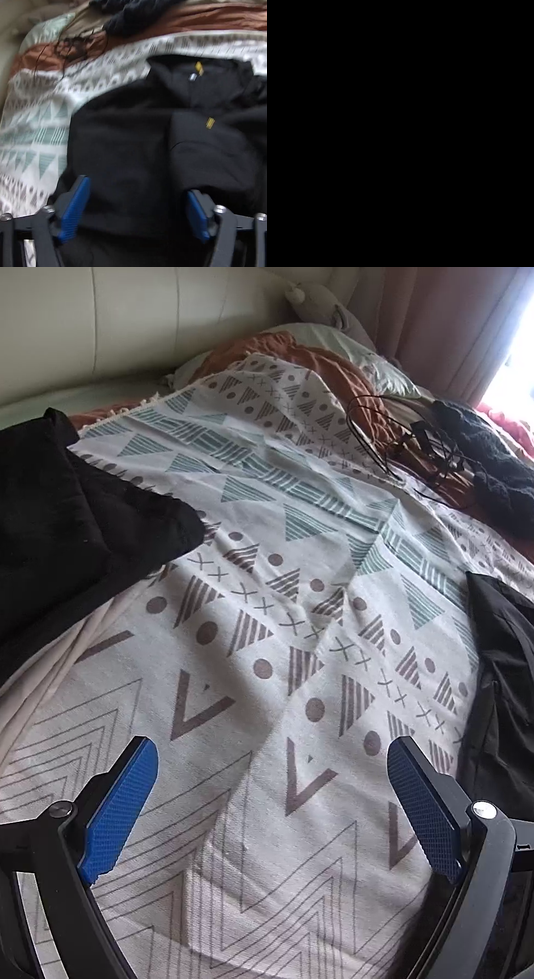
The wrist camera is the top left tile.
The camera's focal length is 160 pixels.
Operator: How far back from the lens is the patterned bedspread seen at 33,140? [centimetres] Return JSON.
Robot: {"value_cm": 46}
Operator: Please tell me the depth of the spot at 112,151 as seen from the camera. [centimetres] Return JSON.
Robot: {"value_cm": 29}
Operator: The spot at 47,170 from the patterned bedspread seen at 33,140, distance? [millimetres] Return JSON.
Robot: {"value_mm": 167}
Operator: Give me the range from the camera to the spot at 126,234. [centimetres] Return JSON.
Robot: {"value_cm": 21}
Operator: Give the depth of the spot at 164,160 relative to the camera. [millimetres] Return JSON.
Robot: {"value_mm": 248}
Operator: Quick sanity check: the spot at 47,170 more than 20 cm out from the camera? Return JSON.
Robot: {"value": true}
